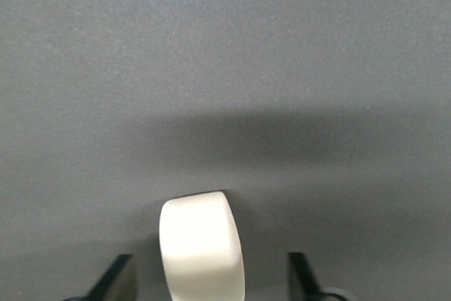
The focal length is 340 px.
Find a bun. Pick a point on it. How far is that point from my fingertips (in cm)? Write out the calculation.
Where the fingertips would meet: at (212, 281), depth: about 16.4 cm
Bun: at (203, 253), depth: about 14.5 cm
Forward = object depth - fingertip depth = 14.5 - 16.4 = -1.9 cm
Right of the fingertips: about -0.3 cm
Down from the fingertips: about -1.9 cm
Distance = sqrt(forward^2 + right^2 + down^2) = sqrt((-1.9)^2 + (-0.3)^2 + (-1.9)^2) = 2.7 cm
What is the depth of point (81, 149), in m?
0.17
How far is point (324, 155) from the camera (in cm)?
17.8
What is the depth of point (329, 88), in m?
0.17
